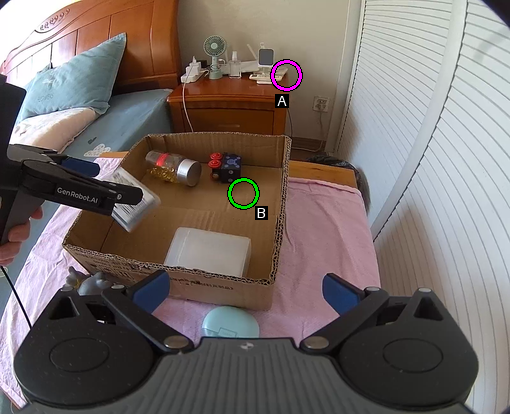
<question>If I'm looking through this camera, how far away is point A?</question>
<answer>~0.963 meters</answer>
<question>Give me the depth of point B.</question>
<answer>~0.357 meters</answer>
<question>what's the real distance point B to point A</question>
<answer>~0.897 meters</answer>
